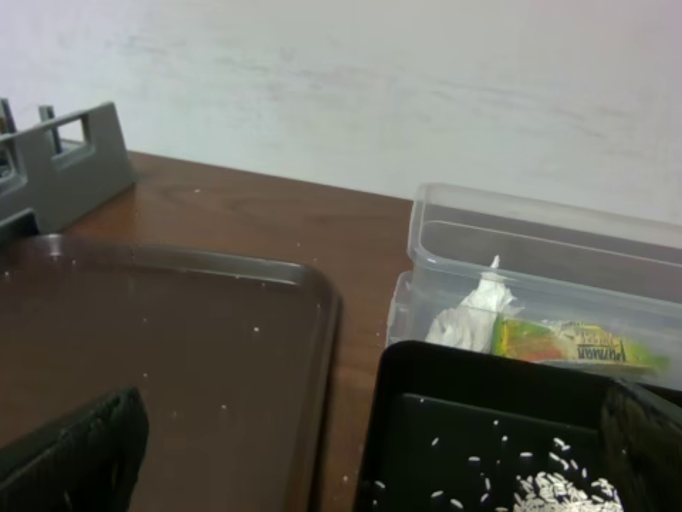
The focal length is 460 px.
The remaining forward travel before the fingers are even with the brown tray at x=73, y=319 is 22 centimetres.
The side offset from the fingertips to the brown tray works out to 22 centimetres to the left.
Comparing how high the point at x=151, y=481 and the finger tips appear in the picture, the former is lower.
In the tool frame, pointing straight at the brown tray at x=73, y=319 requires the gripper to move down.
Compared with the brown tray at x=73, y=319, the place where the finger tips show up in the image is lower.
